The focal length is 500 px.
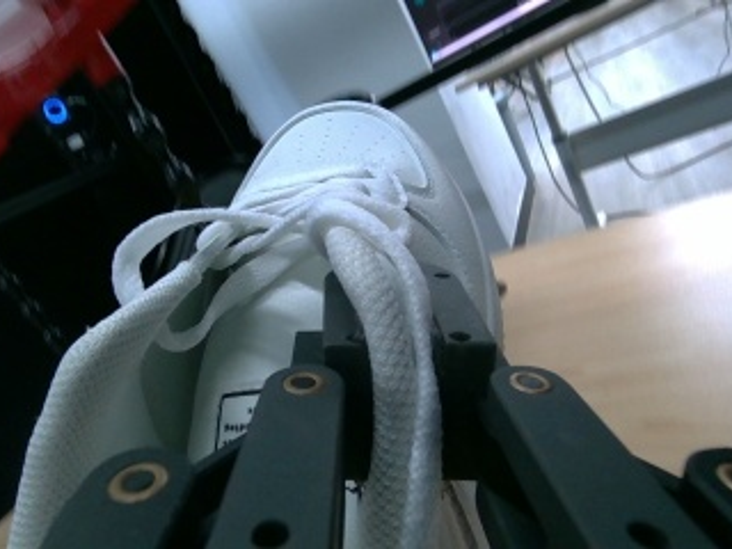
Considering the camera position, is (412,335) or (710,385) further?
(710,385)

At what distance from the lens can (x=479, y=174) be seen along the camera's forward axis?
178.2 cm

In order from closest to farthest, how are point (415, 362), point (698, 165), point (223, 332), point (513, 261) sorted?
point (415, 362)
point (223, 332)
point (513, 261)
point (698, 165)

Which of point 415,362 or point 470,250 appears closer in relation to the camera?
point 415,362

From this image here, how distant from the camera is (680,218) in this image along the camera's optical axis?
0.444 meters

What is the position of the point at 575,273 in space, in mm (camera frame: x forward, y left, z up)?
(449, -185, 1)

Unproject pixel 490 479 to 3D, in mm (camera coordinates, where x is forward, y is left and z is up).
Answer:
(77, -19, -31)

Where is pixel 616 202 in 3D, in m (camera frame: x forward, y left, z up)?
(1.915, -0.945, 0.273)

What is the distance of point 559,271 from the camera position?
46.4cm

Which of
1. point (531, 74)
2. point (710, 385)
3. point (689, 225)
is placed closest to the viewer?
point (710, 385)

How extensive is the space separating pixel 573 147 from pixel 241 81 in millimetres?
1189

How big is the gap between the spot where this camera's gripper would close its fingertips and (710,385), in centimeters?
26.0

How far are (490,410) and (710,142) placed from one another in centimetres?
239.6

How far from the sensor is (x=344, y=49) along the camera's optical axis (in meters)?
1.678

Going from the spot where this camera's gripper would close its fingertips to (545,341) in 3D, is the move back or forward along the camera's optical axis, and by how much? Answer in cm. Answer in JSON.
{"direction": "forward", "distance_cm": 27.2}

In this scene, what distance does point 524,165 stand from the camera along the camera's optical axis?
2.372 meters

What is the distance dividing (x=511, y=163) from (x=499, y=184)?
0.937ft

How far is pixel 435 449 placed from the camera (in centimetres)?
7.9

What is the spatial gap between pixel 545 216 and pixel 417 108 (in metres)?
0.769

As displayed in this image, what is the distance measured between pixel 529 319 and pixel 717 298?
12.8 cm

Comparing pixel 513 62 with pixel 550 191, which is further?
pixel 550 191

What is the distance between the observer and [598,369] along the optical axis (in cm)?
33.3

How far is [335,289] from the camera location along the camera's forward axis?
10.5cm

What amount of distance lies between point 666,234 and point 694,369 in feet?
0.568

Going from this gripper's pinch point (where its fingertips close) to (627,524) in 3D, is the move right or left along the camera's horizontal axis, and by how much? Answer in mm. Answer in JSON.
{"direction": "right", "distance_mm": 22}

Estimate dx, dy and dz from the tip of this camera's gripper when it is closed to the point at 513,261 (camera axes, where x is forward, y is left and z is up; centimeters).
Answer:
(40.8, -14.8, 1.9)

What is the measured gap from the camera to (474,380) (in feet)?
0.266
